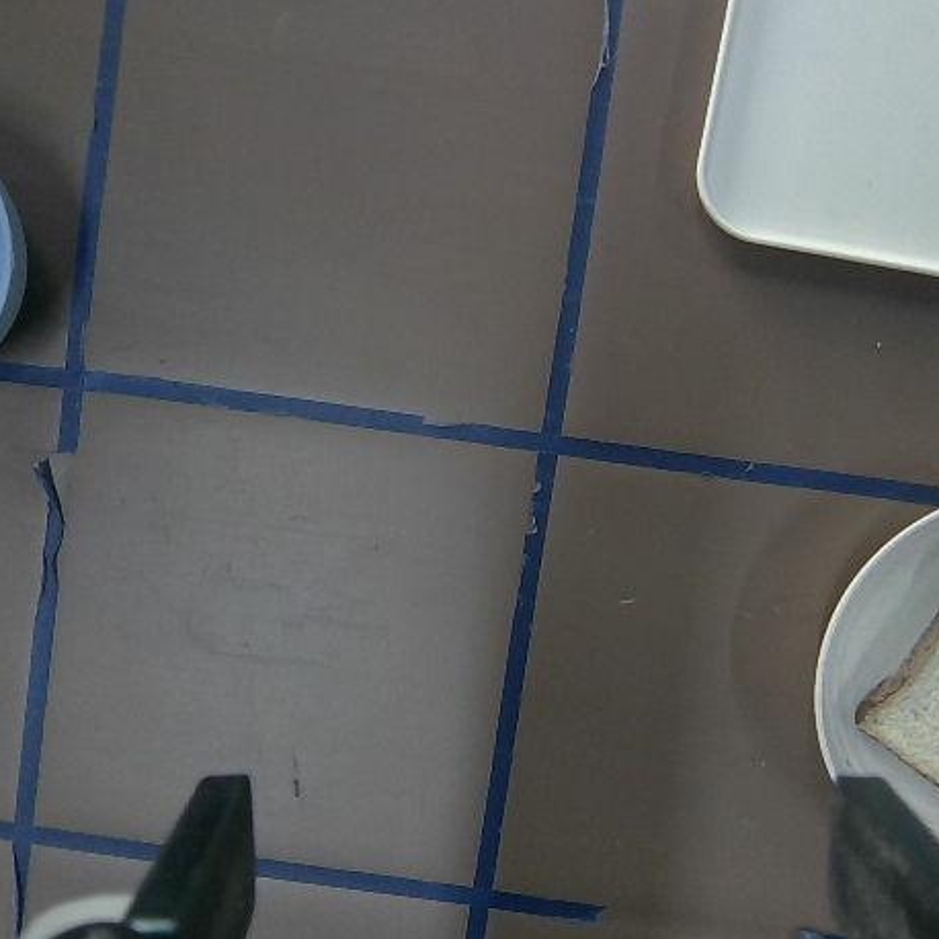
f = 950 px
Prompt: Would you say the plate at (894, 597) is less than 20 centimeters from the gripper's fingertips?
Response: No.

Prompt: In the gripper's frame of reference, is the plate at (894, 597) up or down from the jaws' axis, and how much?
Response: 4.6 centimeters down.

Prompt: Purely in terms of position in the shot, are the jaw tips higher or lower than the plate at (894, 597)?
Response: Lower.

